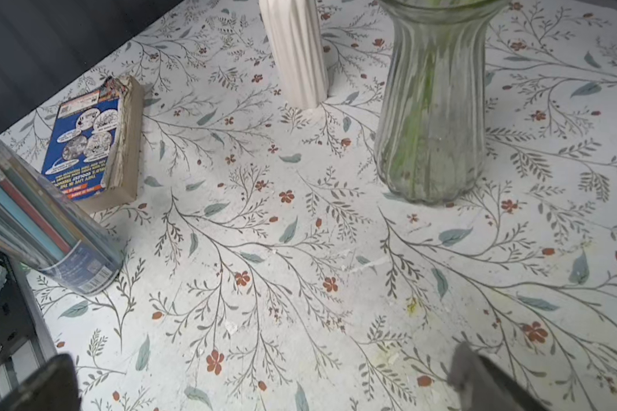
To land the fingertips on the white vase, translate the gripper 1.9 cm right, 0.1 cm up and 36.7 cm forward.
With the gripper as reference, the tube sits to the left.
The remaining forward travel before the fingers are even with the tube is 19.0 cm.
